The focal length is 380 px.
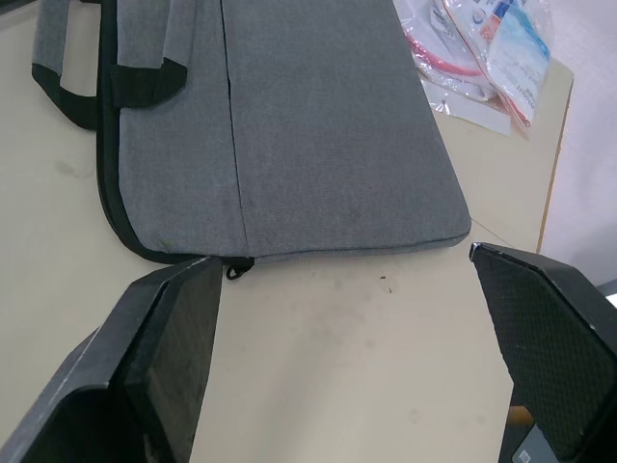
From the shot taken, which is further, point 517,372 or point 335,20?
point 335,20

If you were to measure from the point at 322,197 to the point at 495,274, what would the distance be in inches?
7.33

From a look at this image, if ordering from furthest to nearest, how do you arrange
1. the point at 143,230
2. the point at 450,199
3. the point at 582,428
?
the point at 450,199 > the point at 143,230 > the point at 582,428

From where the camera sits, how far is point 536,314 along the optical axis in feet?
0.238

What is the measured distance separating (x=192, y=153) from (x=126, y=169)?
0.041m

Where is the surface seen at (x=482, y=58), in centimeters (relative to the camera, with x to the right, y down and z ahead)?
(21.0, -20.3, 45.1)

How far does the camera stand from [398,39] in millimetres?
379

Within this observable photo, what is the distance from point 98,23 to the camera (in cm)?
28.2

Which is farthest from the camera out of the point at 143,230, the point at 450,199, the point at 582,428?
the point at 450,199

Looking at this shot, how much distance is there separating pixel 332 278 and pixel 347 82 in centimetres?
16.6

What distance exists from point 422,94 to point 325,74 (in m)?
0.103

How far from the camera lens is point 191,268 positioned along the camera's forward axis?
83 mm

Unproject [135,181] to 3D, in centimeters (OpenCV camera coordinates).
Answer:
(-10.6, -2.8, 23.4)

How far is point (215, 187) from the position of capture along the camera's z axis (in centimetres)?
24.7

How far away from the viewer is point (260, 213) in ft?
0.819

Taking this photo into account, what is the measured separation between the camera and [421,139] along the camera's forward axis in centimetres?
33.0

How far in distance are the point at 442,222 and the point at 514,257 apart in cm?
23.2

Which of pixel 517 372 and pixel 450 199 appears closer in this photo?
pixel 517 372

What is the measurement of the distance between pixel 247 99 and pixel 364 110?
0.327 feet

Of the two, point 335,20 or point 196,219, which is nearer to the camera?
point 196,219

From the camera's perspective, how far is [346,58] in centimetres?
33.3

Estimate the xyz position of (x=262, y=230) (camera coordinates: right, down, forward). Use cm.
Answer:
(-2.9, 0.2, 24.6)

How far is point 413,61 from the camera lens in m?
0.373
